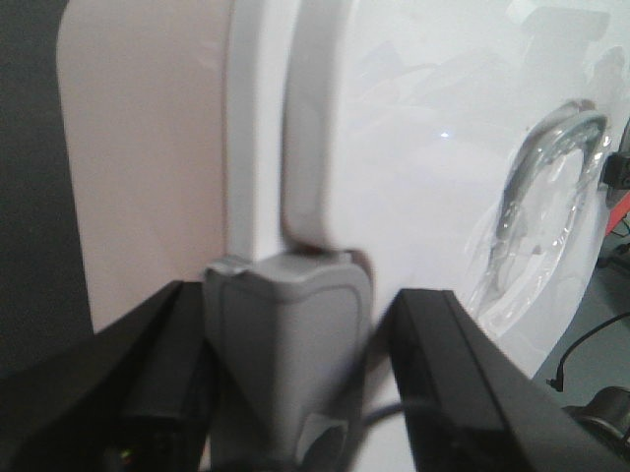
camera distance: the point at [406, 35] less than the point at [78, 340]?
Yes
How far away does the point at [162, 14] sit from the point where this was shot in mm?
87 millimeters
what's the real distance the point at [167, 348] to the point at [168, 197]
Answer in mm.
30 millimeters
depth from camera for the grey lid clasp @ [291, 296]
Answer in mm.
82 millimeters
